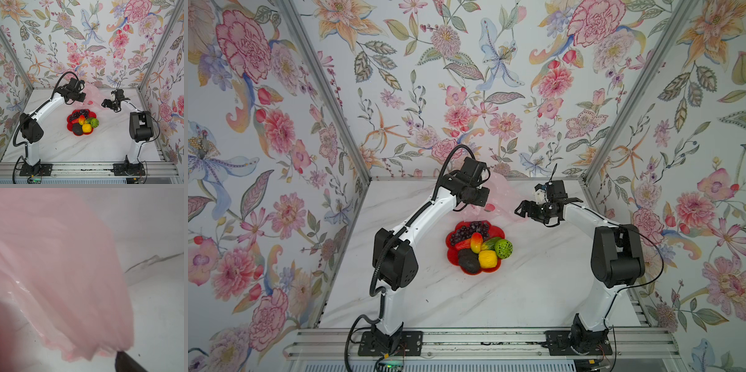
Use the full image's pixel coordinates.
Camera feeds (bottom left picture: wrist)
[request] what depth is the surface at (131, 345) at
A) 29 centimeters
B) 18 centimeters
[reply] B
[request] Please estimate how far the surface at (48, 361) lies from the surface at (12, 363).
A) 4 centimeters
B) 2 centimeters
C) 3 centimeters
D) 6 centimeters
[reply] D
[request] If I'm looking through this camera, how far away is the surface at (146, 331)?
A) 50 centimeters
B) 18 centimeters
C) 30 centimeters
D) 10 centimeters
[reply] B
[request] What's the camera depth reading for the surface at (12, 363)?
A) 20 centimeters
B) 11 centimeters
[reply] A
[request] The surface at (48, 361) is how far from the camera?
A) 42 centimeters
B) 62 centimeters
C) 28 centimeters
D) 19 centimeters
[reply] D
